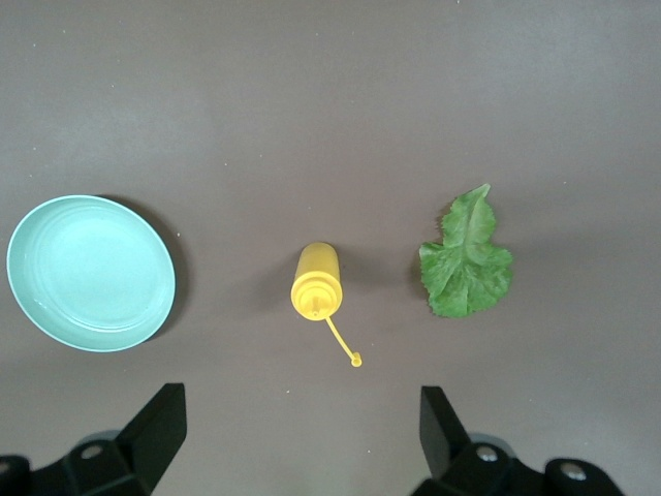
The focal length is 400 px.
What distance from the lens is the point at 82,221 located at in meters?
0.478

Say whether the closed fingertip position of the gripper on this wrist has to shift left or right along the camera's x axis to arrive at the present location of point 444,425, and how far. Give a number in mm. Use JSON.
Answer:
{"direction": "right", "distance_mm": 44}

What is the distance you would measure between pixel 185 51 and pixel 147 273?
265 millimetres

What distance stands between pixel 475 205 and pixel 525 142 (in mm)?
94

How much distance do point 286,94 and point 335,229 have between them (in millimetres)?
167

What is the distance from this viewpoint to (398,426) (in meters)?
0.565

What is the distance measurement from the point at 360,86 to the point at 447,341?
341 mm

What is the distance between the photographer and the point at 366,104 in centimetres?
45.8

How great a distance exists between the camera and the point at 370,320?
1.721 ft

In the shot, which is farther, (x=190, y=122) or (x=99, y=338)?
(x=99, y=338)

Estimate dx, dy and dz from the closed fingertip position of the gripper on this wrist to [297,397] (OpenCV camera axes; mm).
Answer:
(-38, 144, 388)

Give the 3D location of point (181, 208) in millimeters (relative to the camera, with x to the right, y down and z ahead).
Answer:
(-184, -50, 484)

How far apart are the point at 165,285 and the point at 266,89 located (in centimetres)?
26.5

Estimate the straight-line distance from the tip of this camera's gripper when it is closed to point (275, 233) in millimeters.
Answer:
345

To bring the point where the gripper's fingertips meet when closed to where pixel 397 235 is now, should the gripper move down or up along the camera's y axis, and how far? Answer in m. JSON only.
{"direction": "up", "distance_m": 0.078}

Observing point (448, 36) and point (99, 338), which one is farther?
point (99, 338)

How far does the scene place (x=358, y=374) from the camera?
54.4 centimetres

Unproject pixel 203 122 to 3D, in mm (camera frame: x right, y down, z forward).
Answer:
(-149, -147, 460)

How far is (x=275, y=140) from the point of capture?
0.466m

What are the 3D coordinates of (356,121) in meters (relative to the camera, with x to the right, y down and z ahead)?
(0.028, -0.148, 0.462)

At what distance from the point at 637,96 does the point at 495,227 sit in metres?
0.217

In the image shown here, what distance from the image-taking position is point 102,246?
48.8cm

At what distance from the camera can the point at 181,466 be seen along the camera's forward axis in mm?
577

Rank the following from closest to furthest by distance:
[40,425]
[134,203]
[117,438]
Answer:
[117,438] < [134,203] < [40,425]

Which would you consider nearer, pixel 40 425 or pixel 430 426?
pixel 430 426

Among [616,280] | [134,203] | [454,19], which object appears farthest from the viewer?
[616,280]

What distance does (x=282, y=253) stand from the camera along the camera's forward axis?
0.500 m
